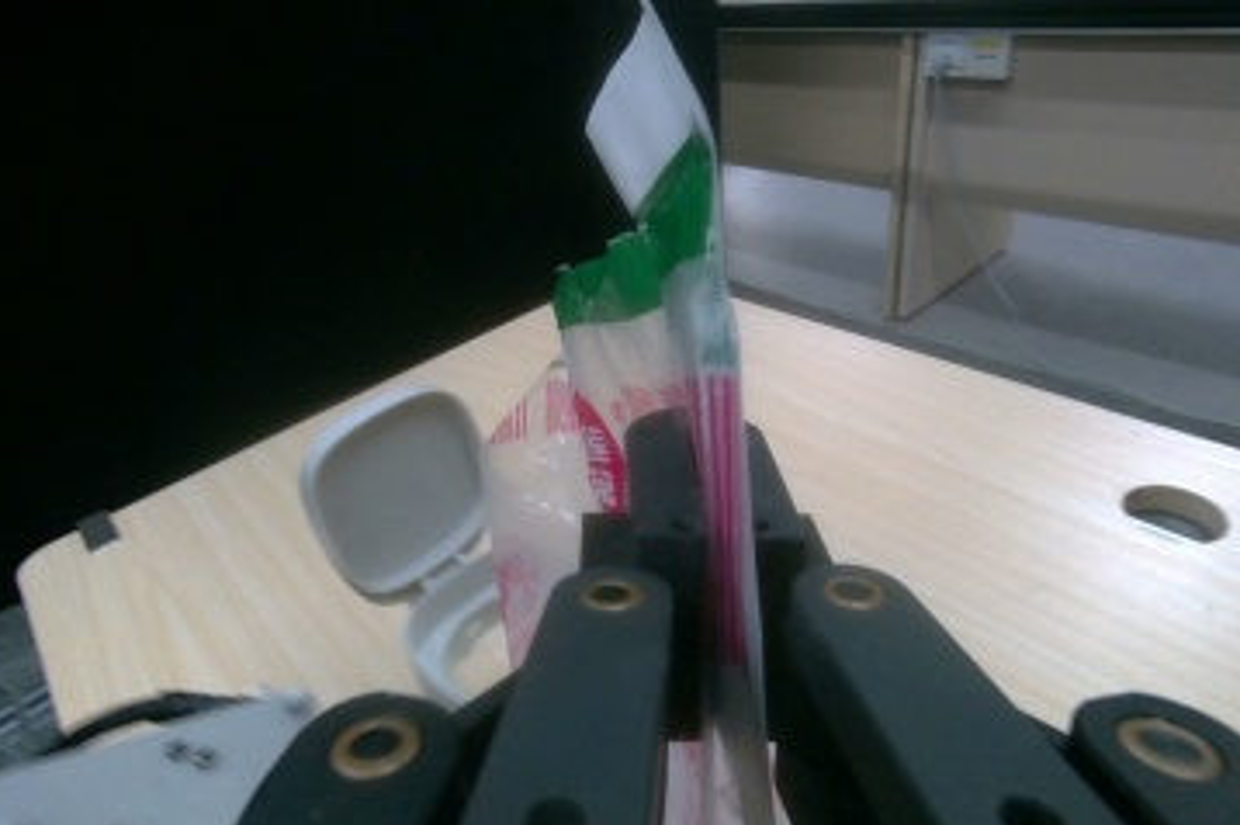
What's the round white plastic lid at pixel 389,473's width? Answer: 0.075 metres
Work out how far the round white plastic lid at pixel 389,473 is from the camera's viewpoint. Answer: 0.293 metres
